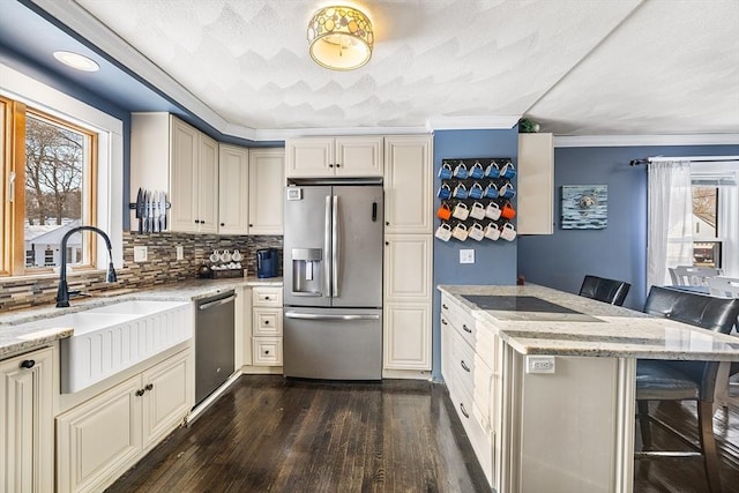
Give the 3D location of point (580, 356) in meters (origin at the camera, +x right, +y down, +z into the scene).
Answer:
(0.81, 0.42, 1.24)

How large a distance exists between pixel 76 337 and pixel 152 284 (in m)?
1.42

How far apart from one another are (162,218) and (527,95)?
2.79 m

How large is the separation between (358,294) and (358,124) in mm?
1485

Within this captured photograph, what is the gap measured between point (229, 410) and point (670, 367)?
2725 mm

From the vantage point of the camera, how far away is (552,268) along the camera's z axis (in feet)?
10.9

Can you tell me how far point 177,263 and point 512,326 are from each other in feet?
9.22

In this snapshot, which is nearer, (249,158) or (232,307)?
(232,307)

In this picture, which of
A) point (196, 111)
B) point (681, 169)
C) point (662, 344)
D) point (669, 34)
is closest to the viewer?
point (662, 344)

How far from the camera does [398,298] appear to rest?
9.36 ft

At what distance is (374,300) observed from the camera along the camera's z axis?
9.14 ft

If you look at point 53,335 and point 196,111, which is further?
point 196,111

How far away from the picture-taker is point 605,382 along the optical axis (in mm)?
1263

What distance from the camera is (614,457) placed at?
126cm

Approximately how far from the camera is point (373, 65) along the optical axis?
6.26ft

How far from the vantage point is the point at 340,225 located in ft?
9.03

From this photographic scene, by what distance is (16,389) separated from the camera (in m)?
1.16

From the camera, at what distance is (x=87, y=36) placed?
5.14ft

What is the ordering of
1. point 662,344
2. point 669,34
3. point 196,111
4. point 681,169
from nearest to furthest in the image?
point 662,344 < point 669,34 < point 196,111 < point 681,169

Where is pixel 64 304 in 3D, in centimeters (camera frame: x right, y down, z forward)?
(-161, 30, 171)

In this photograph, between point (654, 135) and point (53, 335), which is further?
point (654, 135)

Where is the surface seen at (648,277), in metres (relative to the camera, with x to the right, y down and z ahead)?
(2.71, 0.30, 3.15)

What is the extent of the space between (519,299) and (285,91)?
214 centimetres
